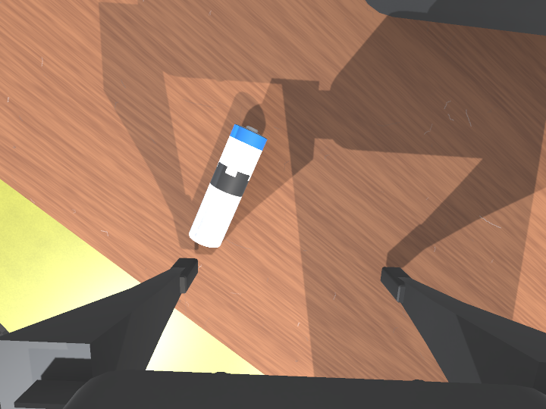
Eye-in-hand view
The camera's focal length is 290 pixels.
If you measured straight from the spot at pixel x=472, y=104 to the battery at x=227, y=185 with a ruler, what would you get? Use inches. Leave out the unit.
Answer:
4.2
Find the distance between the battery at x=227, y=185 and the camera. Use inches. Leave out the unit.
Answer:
4.4
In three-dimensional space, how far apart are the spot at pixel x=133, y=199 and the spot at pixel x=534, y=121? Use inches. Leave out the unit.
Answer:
6.9
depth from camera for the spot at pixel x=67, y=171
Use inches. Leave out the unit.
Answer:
5.0
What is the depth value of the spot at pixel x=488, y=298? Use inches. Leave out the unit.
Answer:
5.3
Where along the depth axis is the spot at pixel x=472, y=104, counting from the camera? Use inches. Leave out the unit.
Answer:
4.7
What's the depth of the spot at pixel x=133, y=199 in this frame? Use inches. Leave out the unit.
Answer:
5.1
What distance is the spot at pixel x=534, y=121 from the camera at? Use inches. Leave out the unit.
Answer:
4.7
